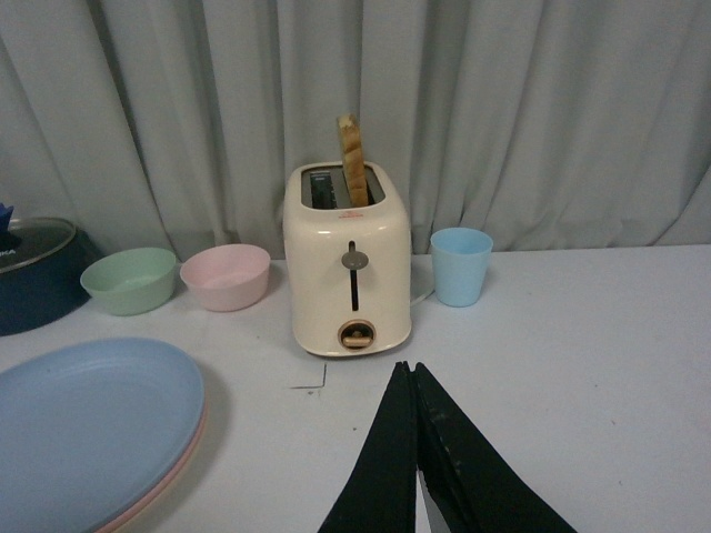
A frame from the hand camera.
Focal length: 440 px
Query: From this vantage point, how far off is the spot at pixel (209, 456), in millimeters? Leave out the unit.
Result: 373
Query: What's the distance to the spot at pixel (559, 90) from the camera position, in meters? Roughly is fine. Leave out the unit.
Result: 0.55
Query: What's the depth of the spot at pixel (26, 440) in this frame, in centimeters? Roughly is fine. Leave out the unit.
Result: 39
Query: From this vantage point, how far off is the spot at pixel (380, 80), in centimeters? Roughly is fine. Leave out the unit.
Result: 51
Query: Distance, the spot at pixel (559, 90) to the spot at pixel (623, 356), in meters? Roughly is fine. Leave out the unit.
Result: 0.33
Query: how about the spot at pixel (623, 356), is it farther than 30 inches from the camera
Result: No.
